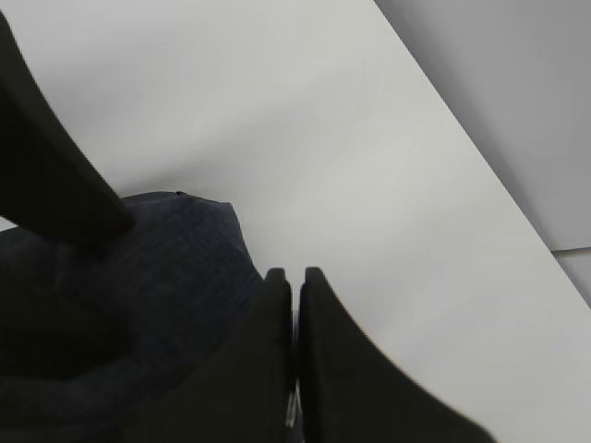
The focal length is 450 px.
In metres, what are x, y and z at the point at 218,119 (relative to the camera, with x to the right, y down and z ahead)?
(-0.062, -0.067, 0.353)

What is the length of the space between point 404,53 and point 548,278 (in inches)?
9.29

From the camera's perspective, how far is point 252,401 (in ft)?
0.212

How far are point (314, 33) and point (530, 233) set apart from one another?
259 millimetres

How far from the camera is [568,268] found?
1.334 feet

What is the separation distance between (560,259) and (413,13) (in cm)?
25.8

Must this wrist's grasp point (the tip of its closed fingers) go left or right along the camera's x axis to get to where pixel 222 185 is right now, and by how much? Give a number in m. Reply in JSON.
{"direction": "left", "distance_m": 0.056}

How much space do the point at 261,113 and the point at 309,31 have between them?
8.9 centimetres

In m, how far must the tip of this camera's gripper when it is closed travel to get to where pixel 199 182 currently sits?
0.234

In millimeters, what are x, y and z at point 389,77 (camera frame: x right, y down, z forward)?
(81, -112, 401)

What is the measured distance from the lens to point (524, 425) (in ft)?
1.195

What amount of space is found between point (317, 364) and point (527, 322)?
0.370 meters

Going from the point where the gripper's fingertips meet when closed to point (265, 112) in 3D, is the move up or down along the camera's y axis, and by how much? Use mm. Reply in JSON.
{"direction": "up", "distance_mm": 100}

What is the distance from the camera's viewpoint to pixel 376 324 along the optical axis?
0.351m

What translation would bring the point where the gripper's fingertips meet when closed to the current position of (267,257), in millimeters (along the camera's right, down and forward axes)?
(-22, 14, 219)

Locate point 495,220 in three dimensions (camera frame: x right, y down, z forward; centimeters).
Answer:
(17.3, 1.3, 39.8)

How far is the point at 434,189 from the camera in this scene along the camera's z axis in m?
0.389

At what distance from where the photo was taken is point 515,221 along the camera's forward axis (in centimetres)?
40.3

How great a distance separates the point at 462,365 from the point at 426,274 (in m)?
0.075

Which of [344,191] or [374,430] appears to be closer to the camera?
[374,430]

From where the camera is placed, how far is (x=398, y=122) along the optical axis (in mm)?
394

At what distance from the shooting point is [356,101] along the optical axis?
1.273 ft

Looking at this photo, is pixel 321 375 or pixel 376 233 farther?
pixel 376 233

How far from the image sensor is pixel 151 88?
1.130 ft

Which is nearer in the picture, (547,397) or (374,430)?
(374,430)
